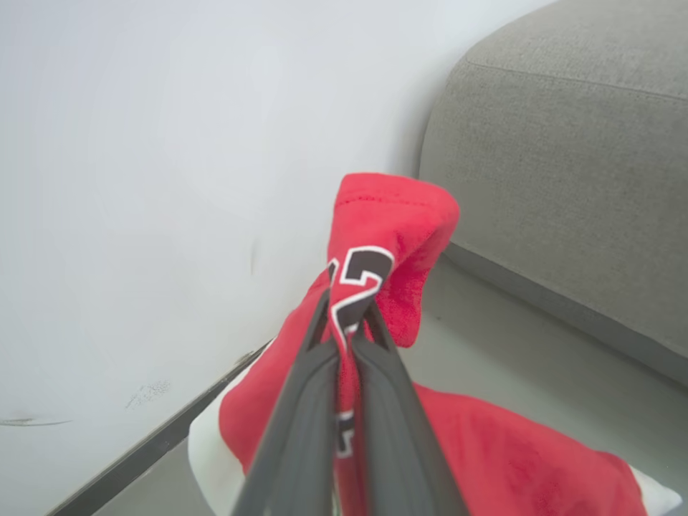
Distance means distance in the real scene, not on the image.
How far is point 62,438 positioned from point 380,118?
49.9cm

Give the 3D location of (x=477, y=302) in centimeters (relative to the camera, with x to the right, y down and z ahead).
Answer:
(21.4, 7.0, 56.5)

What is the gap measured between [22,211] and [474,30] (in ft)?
1.776

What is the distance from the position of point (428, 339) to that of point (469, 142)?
28.2cm

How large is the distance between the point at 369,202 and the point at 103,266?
0.972 ft

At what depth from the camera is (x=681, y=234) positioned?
283mm

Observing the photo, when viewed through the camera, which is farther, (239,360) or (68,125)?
(239,360)

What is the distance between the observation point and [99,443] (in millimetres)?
394

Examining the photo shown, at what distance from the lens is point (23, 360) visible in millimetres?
299

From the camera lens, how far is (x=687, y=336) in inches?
12.77

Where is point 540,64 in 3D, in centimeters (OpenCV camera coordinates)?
(19.3, -19.0, 33.2)

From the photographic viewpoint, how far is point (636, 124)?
28.0 centimetres

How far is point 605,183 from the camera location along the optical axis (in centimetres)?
31.0

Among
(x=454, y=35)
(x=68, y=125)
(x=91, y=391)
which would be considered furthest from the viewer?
(x=454, y=35)

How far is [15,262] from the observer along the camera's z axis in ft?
0.861

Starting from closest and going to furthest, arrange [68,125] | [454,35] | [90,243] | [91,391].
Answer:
[68,125], [90,243], [91,391], [454,35]

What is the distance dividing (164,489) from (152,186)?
0.363m

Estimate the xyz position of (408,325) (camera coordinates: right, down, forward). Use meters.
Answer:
(0.024, 0.024, 0.129)

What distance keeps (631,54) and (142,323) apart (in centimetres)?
52.2

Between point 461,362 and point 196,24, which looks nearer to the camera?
point 196,24

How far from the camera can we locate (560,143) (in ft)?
1.074

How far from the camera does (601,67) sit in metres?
0.298

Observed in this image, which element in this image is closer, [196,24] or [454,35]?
[196,24]
